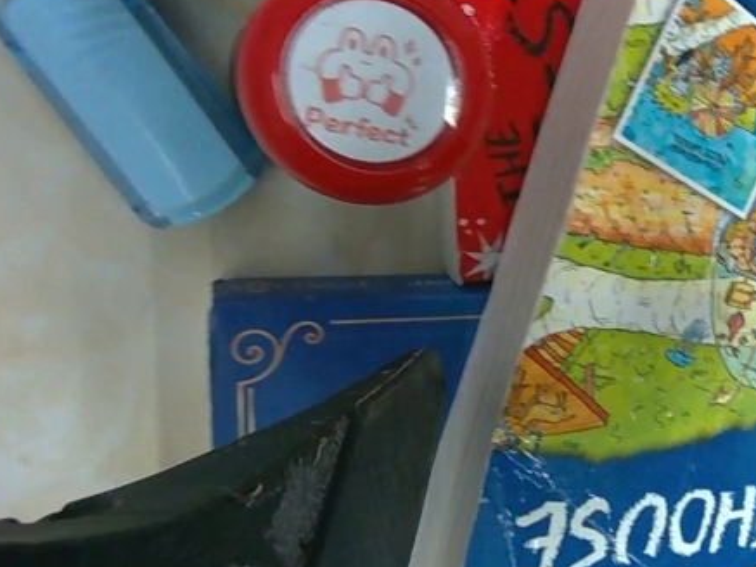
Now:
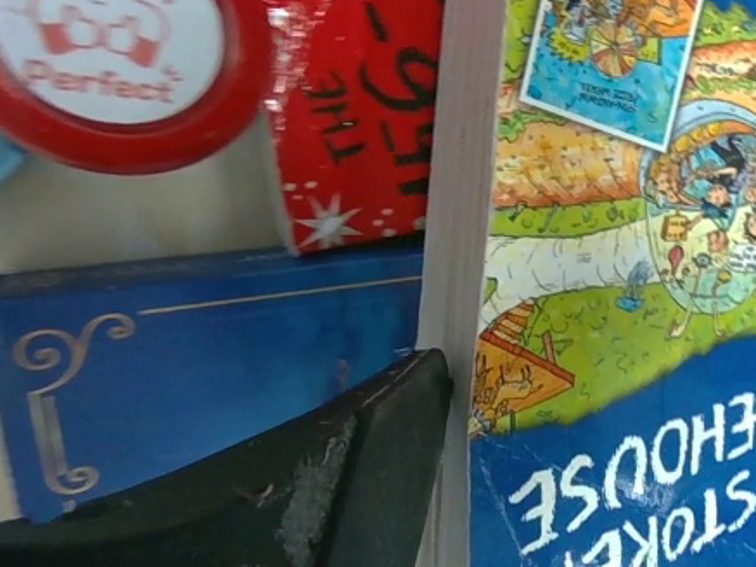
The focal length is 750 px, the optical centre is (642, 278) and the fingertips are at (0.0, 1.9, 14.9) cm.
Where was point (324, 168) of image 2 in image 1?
[493, 208]
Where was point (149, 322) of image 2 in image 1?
[336, 331]
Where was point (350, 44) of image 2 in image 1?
[528, 99]
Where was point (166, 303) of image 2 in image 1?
[351, 316]
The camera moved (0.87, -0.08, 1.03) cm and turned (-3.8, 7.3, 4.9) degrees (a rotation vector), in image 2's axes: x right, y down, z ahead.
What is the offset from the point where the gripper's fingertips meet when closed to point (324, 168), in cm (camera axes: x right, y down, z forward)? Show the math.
Match in image 1: (493, 208)
Lens distortion: small
Without the rotation = (493, 208) rotated by (3.8, -7.3, -4.9) degrees = (381, 172)
Disparity in x = 381 - 324 = 57 px
Pixels from centre = 381 - 642 = -261 px
Depth = (focal length * move right - pixels from centre * move ahead) / disparity = (750 * 0.87 - (-261) * 1.03) / 57 = (652.5 - (-268.83)) / 57 = 921.33 / 57 = 16.2 cm
Right of the camera = (x - centre x) * depth / focal length = (324 - 642) * 16.2 / 750 = -6.9 cm
Down from the camera = (y - centre y) * depth / focal length = (168 - 278) * 16.2 / 750 = -2.4 cm
Offset = (right, down, depth) - fingertips = (-6.9, -2.4, 16.2) - (0.0, 1.9, 14.9) = (-6.9, -4.3, 1.3) cm
Would closing now pinch that exact spot? no
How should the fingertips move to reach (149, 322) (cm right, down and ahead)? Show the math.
Match in image 1: (336, 331)
Lens distortion: small
Without the rotation = (336, 331) rotated by (3.8, -7.3, -4.9) degrees = (223, 315)
Disparity in x = 223 - 149 = 74 px
Pixels from centre = 223 - 642 = -419 px
Depth = (focal length * move right - pixels from centre * move ahead) / disparity = (750 * 0.87 - (-419) * 1.03) / 74 = (652.5 - (-431.57)) / 74 = 1084.07 / 74 = 14.6 cm
Right of the camera = (x - centre x) * depth / focal length = (149 - 642) * 14.6 / 750 = -9.6 cm
Down from the camera = (y - centre y) * depth / focal length = (322 - 278) * 14.6 / 750 = 0.9 cm
Offset = (right, down, depth) - fingertips = (-9.6, 0.9, 14.6) - (0.0, 1.9, 14.9) = (-9.6, -1.0, -0.3) cm
Would closing now pinch that exact spot? no
